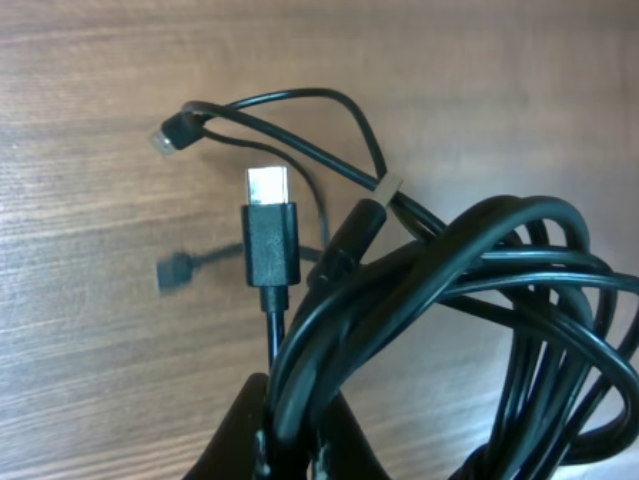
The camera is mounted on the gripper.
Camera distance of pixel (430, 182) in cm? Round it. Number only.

32

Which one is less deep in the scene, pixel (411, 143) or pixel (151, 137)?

pixel (151, 137)

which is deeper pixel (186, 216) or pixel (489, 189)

pixel (489, 189)

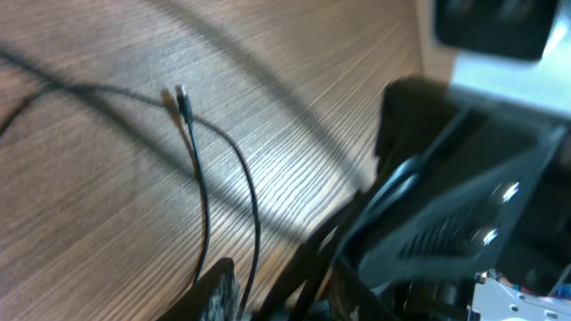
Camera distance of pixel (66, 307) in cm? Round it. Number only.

18

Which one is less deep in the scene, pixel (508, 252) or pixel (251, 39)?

pixel (508, 252)

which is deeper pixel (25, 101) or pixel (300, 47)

pixel (300, 47)

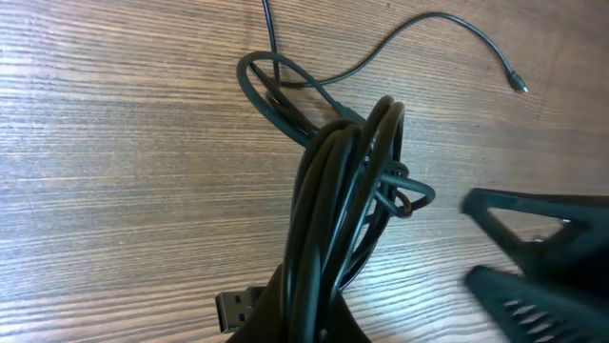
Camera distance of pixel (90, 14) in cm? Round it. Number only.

17

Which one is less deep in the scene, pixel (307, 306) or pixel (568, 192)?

pixel (307, 306)

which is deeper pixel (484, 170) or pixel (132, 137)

pixel (484, 170)

